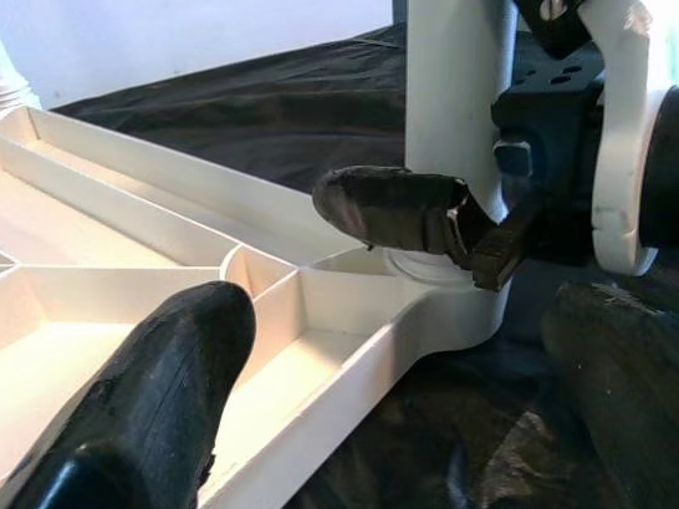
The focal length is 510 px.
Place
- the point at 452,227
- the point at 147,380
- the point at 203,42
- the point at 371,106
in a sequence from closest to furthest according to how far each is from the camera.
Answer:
the point at 147,380, the point at 452,227, the point at 371,106, the point at 203,42

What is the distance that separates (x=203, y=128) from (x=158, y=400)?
16.75 inches

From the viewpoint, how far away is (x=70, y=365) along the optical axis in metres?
0.21

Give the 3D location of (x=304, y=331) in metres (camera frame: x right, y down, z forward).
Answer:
(-0.015, 0.032, 0.214)

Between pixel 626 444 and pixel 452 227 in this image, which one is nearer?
pixel 626 444

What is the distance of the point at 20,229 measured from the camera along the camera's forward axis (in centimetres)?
29.4

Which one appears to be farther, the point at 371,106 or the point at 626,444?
the point at 371,106

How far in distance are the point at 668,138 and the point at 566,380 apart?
0.239 ft

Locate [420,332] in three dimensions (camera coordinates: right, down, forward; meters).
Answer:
(0.032, 0.030, 0.196)

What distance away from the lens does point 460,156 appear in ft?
0.56

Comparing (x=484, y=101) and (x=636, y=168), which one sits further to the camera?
(x=484, y=101)

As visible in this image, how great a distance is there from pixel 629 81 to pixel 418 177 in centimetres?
6.6

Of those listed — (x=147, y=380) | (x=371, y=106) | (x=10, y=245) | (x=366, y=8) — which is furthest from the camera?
(x=366, y=8)

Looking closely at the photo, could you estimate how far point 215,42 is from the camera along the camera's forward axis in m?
0.69

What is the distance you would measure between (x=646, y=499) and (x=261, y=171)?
1.097 feet

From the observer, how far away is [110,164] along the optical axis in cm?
35.6

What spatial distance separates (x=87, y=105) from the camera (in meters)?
0.55

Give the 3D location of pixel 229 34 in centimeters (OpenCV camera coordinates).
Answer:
(-15.0, -30.1, 69.9)

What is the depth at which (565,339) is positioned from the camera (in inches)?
3.60

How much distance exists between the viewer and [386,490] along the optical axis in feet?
0.51

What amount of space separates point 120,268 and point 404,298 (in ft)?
0.40

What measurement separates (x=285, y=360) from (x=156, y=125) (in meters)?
0.35

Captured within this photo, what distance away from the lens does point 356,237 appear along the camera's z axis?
18.9cm
